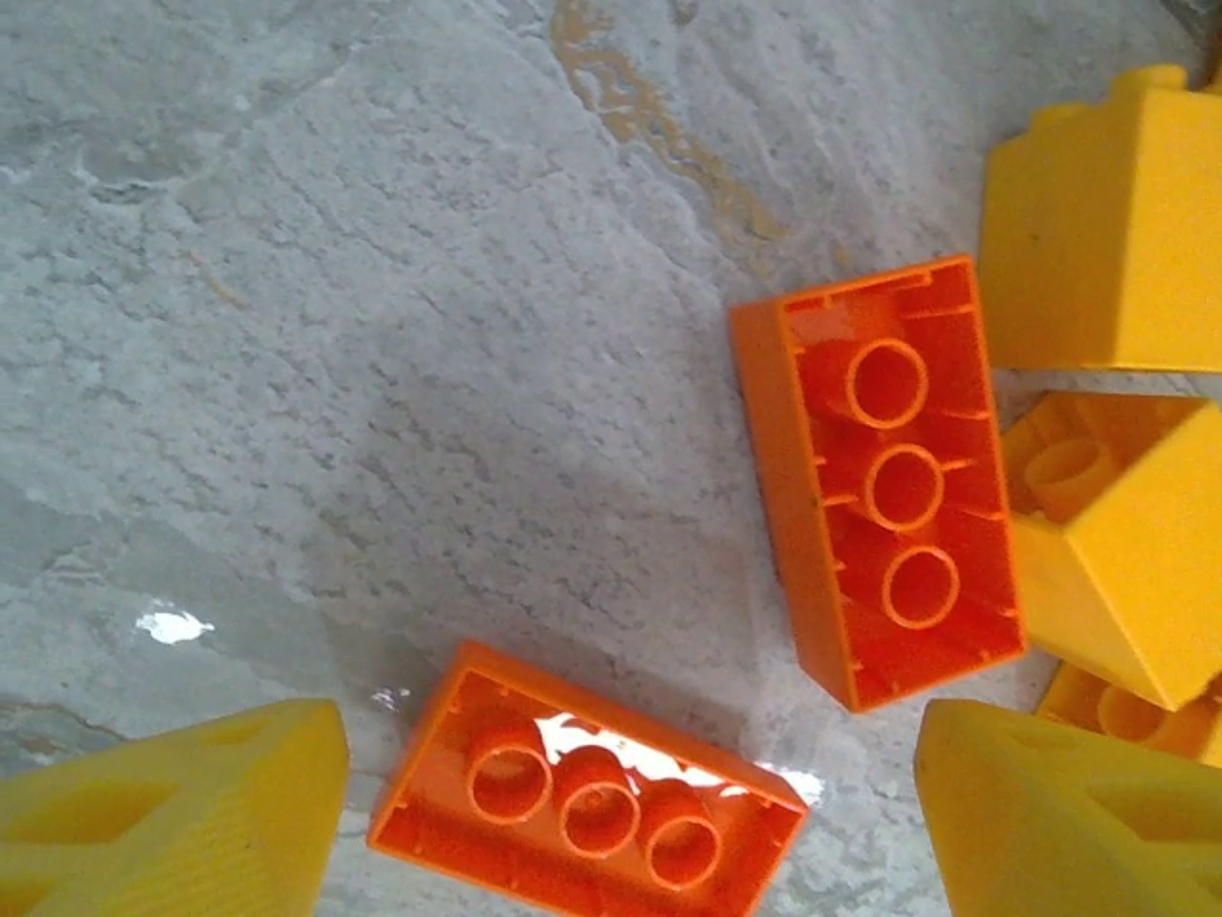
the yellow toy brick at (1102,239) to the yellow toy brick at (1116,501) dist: 1.5 inches
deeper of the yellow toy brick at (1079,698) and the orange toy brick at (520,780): the yellow toy brick
